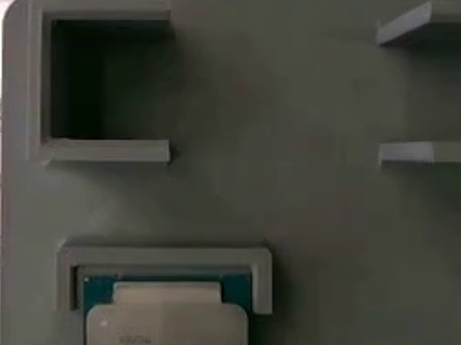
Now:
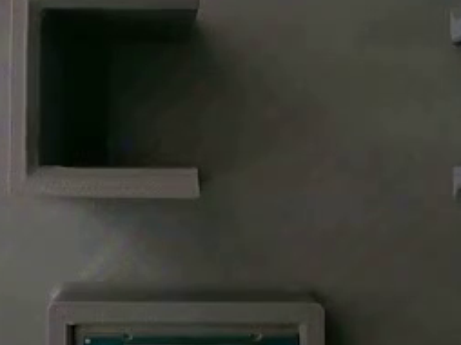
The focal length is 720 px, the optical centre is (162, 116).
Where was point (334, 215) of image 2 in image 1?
[283, 181]
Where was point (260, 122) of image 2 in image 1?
[224, 108]
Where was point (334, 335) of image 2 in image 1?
[283, 277]
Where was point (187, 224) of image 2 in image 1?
[166, 188]
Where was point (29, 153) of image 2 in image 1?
[43, 128]
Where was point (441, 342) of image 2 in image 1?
[369, 282]
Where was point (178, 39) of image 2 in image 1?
[158, 41]
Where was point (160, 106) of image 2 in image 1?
[145, 95]
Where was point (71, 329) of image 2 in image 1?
[74, 270]
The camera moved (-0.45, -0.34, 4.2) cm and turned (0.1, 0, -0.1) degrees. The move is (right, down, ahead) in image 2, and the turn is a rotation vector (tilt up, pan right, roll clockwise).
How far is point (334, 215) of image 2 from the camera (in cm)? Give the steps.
Same point in image 1: (283, 181)
Lens distortion: small
Without the rotation = (283, 181) rotated by (-0.1, 0, 0.1) degrees = (283, 182)
Shift in x = 283 - 334 = -51 px
Pixels from centre = 283 - 162 = 121 px
Depth = (focal length · move right - pixels from centre · move ahead) / shift = (720 · (-0.45) - 121 · 4.2) / (-51) = (-324 - 508.2) / (-51) = -832.2 / (-51) = 16.3 cm
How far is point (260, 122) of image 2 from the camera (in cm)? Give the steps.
Same point in image 1: (224, 108)
Lens distortion: small
Without the rotation = (224, 108) rotated by (-0.1, 0, 0.1) degrees = (224, 109)
Shift in x = 224 - 260 = -36 px
Pixels from centre = 224 - 162 = 62 px
Depth = (focal length · move right - pixels from centre · move ahead) / shift = (720 · (-0.45) - 62 · 4.2) / (-36) = (-324 - 260.4) / (-36) = -584.4 / (-36) = 16.2 cm
